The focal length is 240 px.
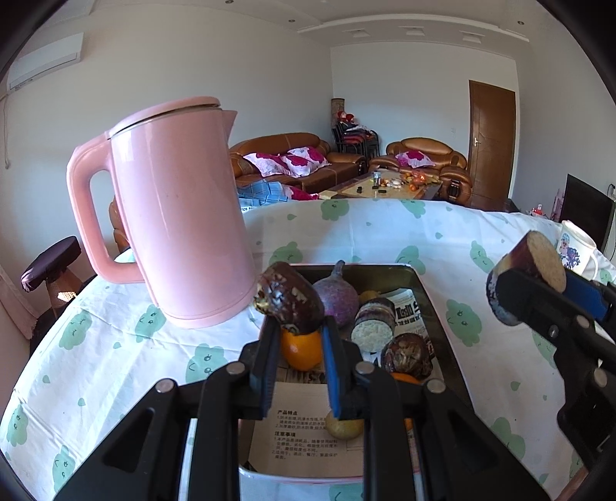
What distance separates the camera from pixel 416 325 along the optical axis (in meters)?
0.209

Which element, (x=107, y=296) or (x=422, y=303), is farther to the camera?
(x=107, y=296)

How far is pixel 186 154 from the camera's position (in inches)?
6.60

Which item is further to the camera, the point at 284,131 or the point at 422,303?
the point at 284,131

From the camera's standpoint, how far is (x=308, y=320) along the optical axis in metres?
0.103

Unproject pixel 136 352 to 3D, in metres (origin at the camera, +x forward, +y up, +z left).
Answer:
(0.201, -0.098, 0.181)

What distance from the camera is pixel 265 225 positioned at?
35.2 cm

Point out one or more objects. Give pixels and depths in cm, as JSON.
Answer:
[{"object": "box", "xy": [435, 328], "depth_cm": 17.4}, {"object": "dark wrinkled fruit", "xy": [291, 303], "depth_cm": 10.1}]

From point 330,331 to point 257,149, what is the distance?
2.751 m

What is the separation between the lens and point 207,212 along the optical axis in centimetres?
20.6

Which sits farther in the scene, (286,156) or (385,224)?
(286,156)

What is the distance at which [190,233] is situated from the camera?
0.202 metres

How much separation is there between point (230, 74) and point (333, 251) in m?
2.959

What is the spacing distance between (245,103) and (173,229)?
9.872 feet

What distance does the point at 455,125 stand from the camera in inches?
110.18

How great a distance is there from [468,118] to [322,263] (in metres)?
4.306

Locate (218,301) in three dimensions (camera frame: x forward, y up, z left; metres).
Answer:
(0.236, -0.040, 0.086)

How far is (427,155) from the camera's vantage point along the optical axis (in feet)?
9.661
